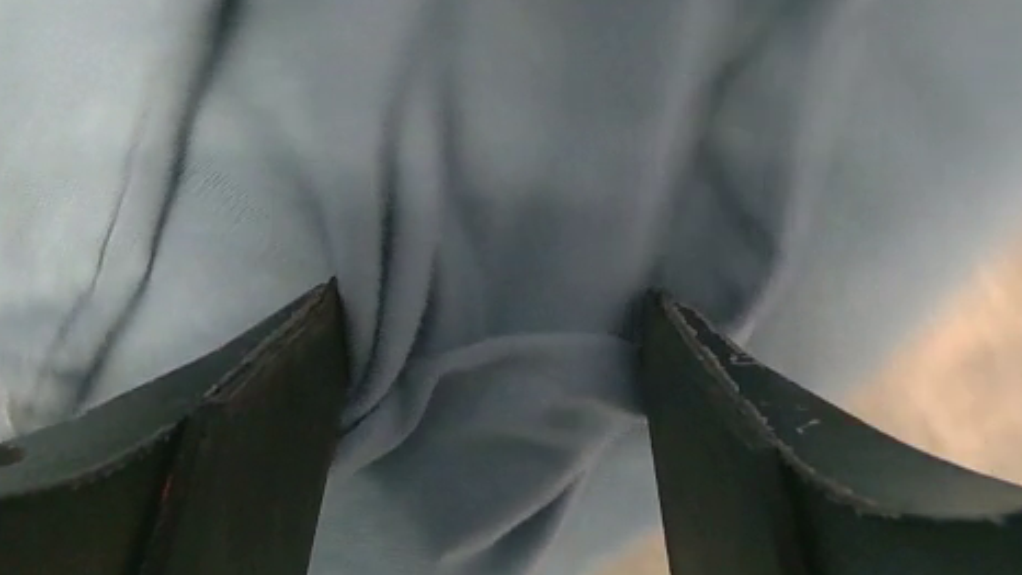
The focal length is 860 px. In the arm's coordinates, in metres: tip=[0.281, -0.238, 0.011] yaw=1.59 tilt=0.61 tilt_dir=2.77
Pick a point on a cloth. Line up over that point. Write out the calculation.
Cloth: pixel (507, 1)
Where the gripper would land: (486, 294)
Offset right in the picture ≈ 0.005 m
Offset up in the picture ≈ 0.051 m
Picture right, in the arm's axes = (cos(yaw), sin(yaw)) = (cos(1.59), sin(1.59)) = (-0.019, 1.000)
Picture up, in the arm's axes = (-sin(yaw), cos(yaw)) = (-1.000, -0.019)
Move = offset right × picture right + offset up × picture up = 0.005 × (-0.019, 1.000) + 0.051 × (-1.000, -0.019) = (-0.051, 0.004) m
Goal = tip + move = (0.281, -0.238) + (-0.051, 0.004) = (0.230, -0.234) m
Distance to move = √((-0.051)² + 0.004²) = 0.051 m
Lined up to begin with (within 0.02 m)? 0.051 ≥ 0.02, so no
